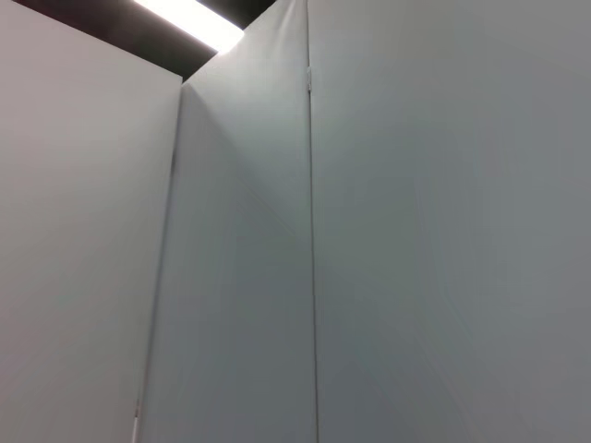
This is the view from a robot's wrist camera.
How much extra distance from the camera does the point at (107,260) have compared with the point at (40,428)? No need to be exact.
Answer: Something like 13 cm.
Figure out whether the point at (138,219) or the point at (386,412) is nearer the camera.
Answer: Pretty sure it's the point at (386,412).
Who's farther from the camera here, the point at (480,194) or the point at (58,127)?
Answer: That's the point at (58,127).
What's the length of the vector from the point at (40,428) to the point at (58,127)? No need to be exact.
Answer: Looks like 45 cm.
